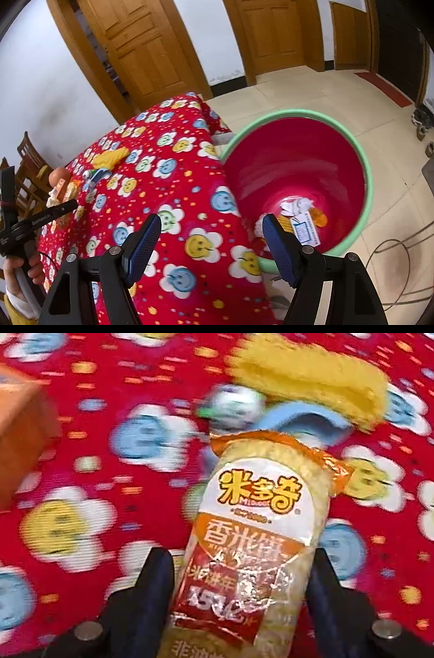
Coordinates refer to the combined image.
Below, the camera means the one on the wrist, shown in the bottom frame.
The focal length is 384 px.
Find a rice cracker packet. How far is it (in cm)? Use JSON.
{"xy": [247, 545], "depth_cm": 10.5}
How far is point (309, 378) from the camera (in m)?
0.180
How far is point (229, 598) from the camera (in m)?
0.097
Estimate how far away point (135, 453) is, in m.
0.175
